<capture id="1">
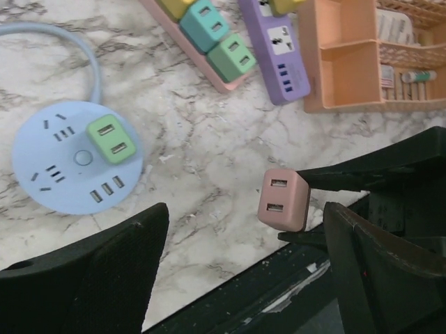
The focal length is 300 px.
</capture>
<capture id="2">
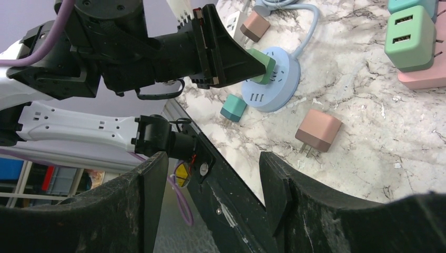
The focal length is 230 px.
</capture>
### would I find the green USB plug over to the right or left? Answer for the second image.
right

